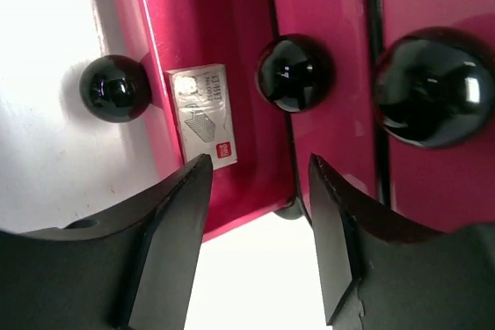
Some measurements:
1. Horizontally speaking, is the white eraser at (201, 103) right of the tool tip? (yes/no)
no
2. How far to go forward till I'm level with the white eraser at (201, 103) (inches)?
1.6
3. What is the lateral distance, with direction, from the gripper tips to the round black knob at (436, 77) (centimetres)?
right by 4.3
